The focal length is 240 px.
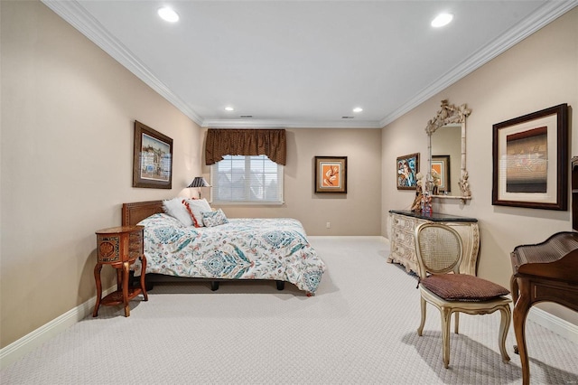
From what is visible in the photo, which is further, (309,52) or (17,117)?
(309,52)

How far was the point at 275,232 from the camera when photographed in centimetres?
288

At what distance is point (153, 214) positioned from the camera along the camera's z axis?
332 centimetres

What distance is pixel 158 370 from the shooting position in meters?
1.58

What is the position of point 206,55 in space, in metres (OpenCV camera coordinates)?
(-0.97, -1.61, 2.80)

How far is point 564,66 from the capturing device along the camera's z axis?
1.97m

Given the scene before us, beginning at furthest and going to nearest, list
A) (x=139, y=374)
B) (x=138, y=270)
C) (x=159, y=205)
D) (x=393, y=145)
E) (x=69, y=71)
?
(x=393, y=145), (x=159, y=205), (x=138, y=270), (x=69, y=71), (x=139, y=374)

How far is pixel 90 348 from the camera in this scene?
70.7 inches

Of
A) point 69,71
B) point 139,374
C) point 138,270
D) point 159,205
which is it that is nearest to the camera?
point 139,374

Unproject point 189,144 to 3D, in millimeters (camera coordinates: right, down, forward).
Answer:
(-2015, -976, 4816)

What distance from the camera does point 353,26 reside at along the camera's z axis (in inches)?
89.9

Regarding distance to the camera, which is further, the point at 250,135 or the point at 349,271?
the point at 250,135

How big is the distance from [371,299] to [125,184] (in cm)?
315

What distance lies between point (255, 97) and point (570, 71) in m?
3.61

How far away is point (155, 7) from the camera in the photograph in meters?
2.07

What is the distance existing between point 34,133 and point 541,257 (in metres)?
3.56

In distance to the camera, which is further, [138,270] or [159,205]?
[159,205]

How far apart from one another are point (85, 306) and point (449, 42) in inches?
178

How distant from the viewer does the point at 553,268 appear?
124cm

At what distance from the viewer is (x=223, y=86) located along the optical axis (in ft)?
11.9

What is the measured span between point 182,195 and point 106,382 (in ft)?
11.1

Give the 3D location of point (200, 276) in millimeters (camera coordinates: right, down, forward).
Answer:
(-1036, 973, 2777)

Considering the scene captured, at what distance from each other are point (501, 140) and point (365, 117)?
2.92 m
